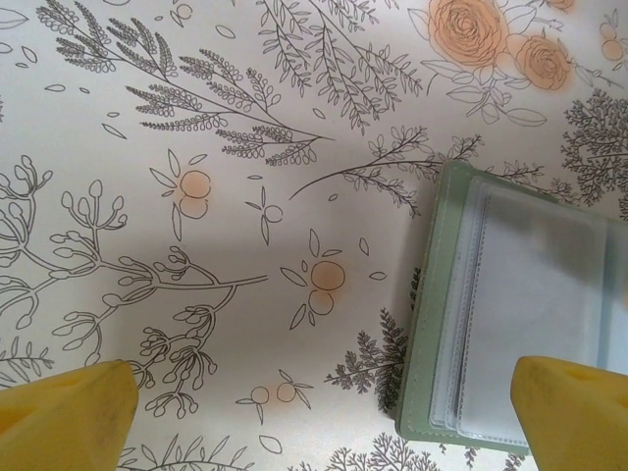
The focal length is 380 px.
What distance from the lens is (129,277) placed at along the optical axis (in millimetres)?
128

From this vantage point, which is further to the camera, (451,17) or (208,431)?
(451,17)

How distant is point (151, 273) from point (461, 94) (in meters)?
0.145

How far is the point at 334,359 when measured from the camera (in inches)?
5.45

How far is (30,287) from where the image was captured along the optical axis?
0.121 meters

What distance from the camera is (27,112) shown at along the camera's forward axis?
0.128 metres

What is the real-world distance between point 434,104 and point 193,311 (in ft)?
0.416

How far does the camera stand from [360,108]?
0.154 metres

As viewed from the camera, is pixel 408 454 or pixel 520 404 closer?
pixel 520 404

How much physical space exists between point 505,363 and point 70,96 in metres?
0.188

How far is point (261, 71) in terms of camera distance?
0.483 feet

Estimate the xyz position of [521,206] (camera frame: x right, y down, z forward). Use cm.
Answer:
(8.2, -1.2, 15.3)

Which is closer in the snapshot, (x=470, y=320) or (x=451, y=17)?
(x=470, y=320)

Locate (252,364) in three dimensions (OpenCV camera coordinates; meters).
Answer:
(-0.022, 0.045, 0.132)

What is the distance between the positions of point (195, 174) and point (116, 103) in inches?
1.46

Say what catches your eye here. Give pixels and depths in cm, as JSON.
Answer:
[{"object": "sage-green folding card holder", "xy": [510, 314], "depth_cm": 15.1}]

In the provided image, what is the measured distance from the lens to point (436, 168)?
0.518ft

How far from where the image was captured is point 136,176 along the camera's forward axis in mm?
132
